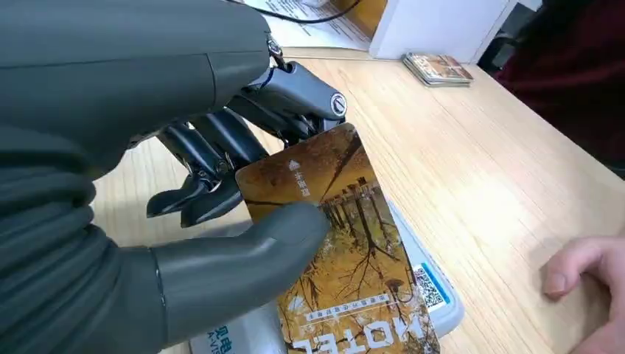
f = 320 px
Find the distance between point x=140, y=206 and the camera. Answer in cm. Digits only. 16.7
Can you tell how far the sensor at x=435, y=296 is from the camera? Answer in cm. Digits only. 15.2
I want to know how far point x=248, y=324 is from the sensor at x=435, y=296. Answer in cm. Digits only. 8.8
